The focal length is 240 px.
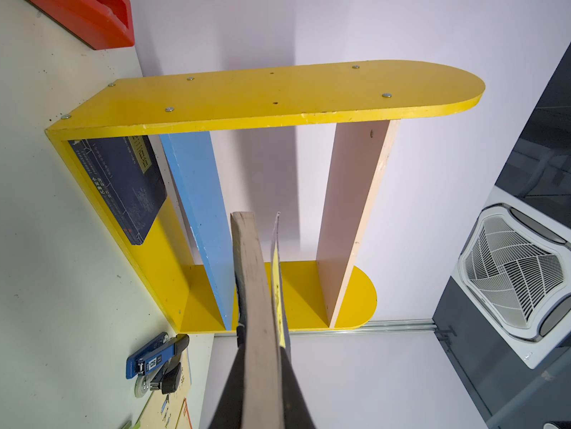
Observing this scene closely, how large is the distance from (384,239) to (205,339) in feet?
2.395

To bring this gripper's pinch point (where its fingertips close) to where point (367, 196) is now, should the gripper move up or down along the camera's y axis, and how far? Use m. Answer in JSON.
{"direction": "up", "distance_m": 0.075}

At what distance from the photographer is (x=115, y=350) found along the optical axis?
0.360 m

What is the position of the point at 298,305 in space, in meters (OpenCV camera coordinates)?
(0.030, 0.229, 0.646)

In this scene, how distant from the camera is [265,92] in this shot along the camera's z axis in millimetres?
320

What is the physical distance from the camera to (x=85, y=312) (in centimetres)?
30.4

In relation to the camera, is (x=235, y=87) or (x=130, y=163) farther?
(x=130, y=163)

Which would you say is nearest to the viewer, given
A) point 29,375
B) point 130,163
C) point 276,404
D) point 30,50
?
point 276,404

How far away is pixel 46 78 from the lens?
26.4cm

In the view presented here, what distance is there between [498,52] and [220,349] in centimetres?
117.6

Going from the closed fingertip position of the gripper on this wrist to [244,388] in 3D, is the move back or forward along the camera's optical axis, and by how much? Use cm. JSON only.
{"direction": "back", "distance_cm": 2.7}

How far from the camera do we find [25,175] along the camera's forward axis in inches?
9.17

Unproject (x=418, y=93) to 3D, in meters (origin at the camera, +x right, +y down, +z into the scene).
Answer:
(0.153, -0.133, 0.303)

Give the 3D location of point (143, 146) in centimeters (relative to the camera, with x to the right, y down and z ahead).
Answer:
(-26.4, -11.8, 41.9)

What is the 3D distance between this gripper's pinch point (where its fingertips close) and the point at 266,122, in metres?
0.236

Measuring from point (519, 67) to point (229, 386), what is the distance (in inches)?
33.06

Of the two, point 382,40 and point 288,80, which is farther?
point 382,40

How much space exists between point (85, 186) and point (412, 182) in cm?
76.6

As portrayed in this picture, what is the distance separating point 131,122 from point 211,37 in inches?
13.62

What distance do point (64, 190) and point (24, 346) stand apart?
172 millimetres

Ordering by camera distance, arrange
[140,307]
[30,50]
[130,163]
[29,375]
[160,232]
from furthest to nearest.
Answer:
[160,232], [140,307], [130,163], [30,50], [29,375]

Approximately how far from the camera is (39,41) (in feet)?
0.844

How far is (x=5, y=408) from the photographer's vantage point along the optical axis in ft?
0.654

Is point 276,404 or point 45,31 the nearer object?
point 276,404

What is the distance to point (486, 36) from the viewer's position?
1.856 ft

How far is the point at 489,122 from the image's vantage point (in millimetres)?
666

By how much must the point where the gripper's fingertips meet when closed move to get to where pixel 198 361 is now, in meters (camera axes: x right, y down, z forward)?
(-0.288, 0.418, 0.690)
